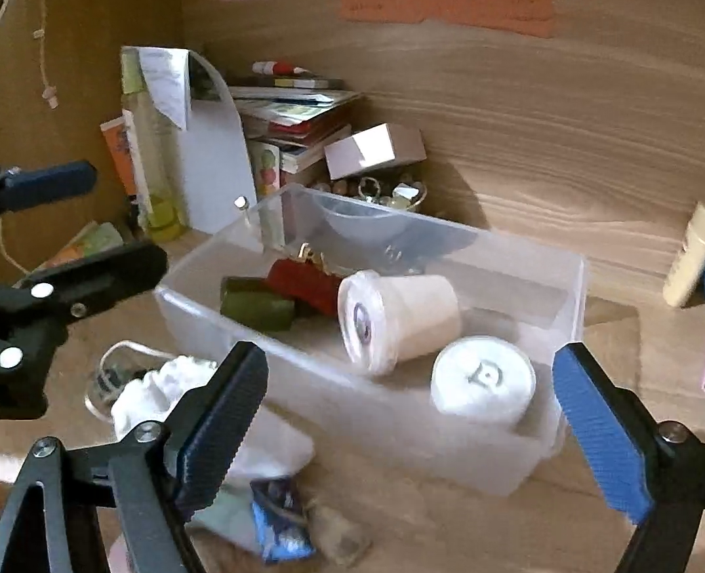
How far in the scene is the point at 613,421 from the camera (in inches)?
2.77

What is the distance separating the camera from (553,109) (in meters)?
0.30

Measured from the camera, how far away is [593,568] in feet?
0.50

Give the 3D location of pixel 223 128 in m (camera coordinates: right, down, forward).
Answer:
(-0.122, -0.140, 0.338)

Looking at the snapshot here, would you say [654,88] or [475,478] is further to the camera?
[654,88]

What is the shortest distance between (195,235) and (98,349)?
184 mm

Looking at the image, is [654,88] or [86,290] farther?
[654,88]

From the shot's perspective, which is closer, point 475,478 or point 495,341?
point 475,478

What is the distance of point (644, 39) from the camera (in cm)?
21.9

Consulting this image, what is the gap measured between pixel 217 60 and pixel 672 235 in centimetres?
57.3

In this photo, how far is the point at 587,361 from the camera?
0.09 m

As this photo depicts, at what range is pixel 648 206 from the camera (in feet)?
0.98

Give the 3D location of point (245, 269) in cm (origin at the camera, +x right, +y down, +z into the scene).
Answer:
(-8.9, -1.2, 32.8)

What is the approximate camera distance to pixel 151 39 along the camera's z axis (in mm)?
412

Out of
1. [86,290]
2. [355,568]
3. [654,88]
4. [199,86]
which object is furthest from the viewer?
[199,86]

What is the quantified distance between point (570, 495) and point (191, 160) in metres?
0.44

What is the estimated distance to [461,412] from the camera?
0.22 metres

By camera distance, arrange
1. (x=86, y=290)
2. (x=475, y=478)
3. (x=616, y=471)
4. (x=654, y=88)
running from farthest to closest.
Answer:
1. (x=654, y=88)
2. (x=475, y=478)
3. (x=86, y=290)
4. (x=616, y=471)

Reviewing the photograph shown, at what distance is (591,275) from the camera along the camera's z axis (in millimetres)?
345

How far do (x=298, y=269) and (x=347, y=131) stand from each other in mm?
170

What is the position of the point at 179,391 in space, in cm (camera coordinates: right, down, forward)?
(-10.9, 6.6, 23.2)

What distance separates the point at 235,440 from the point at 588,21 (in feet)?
1.20

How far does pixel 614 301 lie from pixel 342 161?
0.28m
